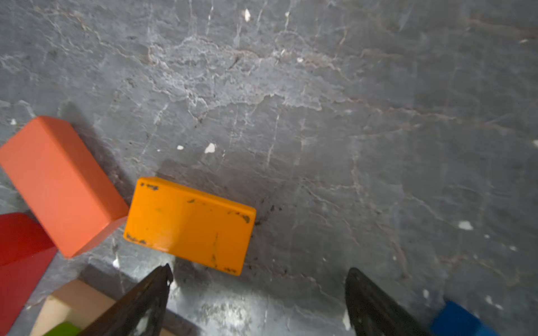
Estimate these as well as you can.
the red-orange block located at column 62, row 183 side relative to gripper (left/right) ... left
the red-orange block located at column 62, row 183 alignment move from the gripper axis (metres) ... left by 0.090, up by 0.042
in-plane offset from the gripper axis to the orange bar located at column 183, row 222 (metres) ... left by 0.033, up by 0.028
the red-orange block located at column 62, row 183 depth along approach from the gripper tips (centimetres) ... 1.5
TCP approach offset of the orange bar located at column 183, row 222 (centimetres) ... 0.6
